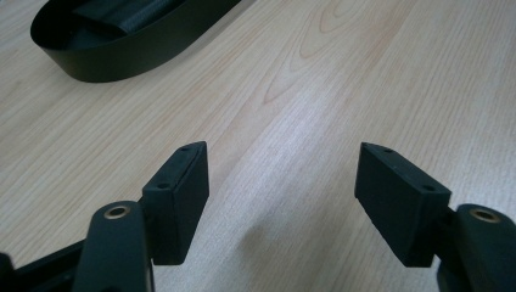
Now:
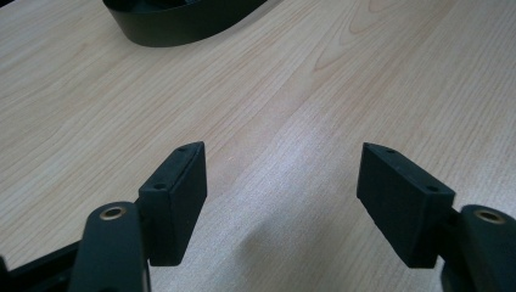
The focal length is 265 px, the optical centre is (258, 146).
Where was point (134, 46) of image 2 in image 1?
[73, 83]
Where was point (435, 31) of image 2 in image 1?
[386, 51]
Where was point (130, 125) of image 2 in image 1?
[65, 181]
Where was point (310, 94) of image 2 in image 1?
[260, 132]
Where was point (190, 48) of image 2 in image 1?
[133, 82]
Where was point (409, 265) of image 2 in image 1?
on the gripper
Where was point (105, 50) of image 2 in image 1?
[41, 88]
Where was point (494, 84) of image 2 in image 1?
[447, 111]
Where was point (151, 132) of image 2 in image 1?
[87, 187]
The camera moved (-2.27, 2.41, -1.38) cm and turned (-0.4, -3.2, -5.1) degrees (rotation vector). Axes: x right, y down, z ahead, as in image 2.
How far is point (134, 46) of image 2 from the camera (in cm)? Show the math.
In image 1: (73, 83)
Lens distortion: small
With the camera's turn undone = (73, 83) rotated by (0.4, 3.2, 5.1) degrees = (100, 68)
Disparity in x = 100 − 134 = -34 px
Pixels from centre = 100 − 258 = -158 px
Depth = (focal length × move right − pixels from centre × move ahead) ÷ disparity = (265 × (-2.27) − (-158) × (-1.38)) ÷ (-34) = (-601.55 − 218.04) ÷ (-34) = -819.59 ÷ (-34) = 24.1 cm
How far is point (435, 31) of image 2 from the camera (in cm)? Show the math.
In image 1: (386, 51)
Lens distortion: small
With the camera's turn undone = (386, 51) rotated by (0.4, 3.2, 5.1) degrees = (414, 59)
Disparity in y = 59 − 31 = 28 px
Pixels from centre = 59 − 146 = -87 px
Depth = (focal length × move down − pixels from centre × move ahead) ÷ disparity = (265 × 2.41 − (-87) × (-1.38)) ÷ 28 = (638.65 − 120.06) ÷ 28 = 518.59 ÷ 28 = 18.5 cm
